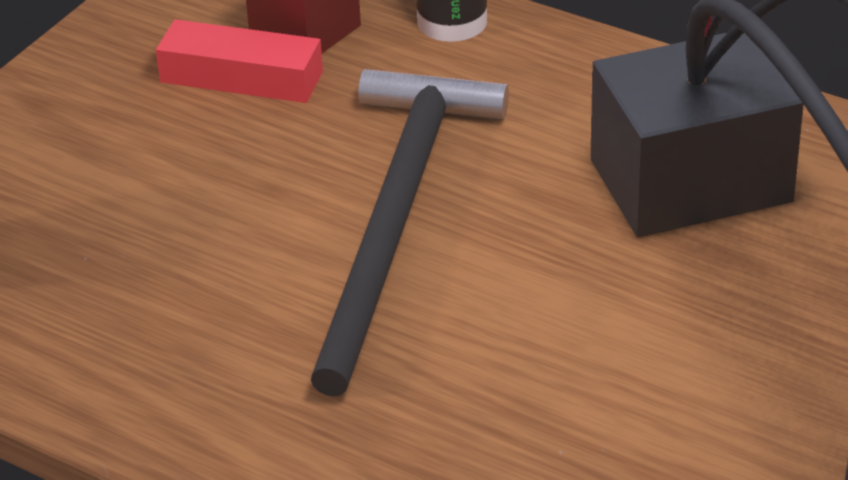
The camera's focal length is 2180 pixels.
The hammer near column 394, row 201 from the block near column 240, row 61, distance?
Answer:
About 0.20 m.
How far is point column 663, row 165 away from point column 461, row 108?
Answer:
About 0.20 m.
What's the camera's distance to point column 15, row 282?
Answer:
About 1.51 m.
